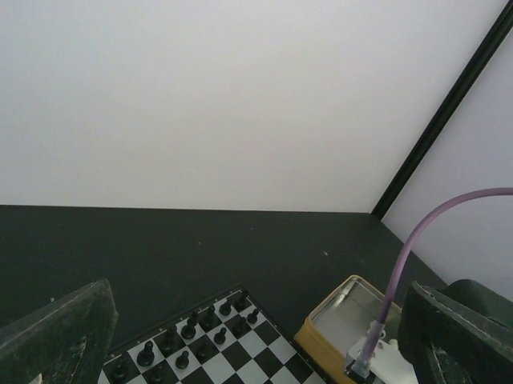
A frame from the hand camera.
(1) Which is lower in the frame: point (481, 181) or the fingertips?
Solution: The fingertips
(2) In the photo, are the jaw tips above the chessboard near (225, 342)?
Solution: Yes
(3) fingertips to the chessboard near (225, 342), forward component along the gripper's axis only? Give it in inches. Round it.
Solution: ~9 inches
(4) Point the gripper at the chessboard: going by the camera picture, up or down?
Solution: Down
